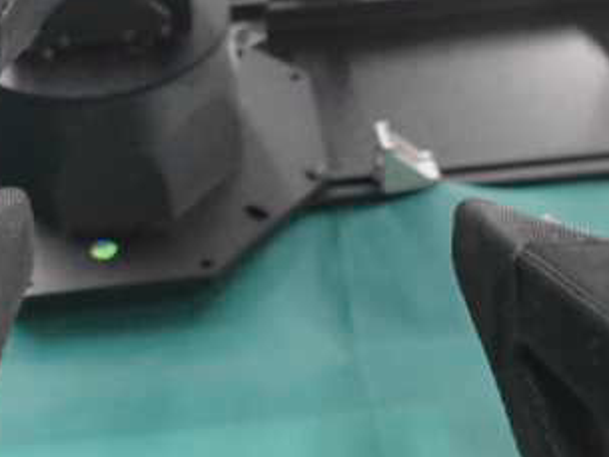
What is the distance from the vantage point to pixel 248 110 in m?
0.65

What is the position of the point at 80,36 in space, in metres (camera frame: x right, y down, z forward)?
(-0.099, -0.085, 0.557)

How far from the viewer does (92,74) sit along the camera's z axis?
550 mm

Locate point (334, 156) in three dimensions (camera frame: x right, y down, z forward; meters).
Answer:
(0.015, -0.036, 0.643)

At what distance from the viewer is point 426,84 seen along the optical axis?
0.69 m

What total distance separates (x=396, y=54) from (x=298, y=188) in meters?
0.15

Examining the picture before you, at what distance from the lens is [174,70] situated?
55.4 centimetres

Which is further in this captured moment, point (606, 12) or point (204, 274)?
point (606, 12)

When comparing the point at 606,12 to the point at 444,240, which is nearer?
the point at 444,240

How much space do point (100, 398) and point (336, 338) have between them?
104 millimetres

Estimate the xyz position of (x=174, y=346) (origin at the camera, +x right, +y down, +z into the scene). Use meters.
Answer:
(-0.056, 0.051, 0.552)

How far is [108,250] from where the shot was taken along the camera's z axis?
57.3cm

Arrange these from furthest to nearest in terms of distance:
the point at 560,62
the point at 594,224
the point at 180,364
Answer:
the point at 560,62 > the point at 594,224 > the point at 180,364

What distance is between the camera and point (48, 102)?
542 mm

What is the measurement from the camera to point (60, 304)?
1.851 ft

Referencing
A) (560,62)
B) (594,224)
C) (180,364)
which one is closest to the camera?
(180,364)

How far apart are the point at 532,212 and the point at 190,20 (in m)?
0.18

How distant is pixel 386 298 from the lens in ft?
1.87

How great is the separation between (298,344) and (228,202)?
83 millimetres

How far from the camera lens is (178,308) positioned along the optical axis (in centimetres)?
56.9

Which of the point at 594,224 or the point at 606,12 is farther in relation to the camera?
the point at 606,12

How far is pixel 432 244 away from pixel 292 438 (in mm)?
127

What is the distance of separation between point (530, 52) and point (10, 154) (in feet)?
1.00
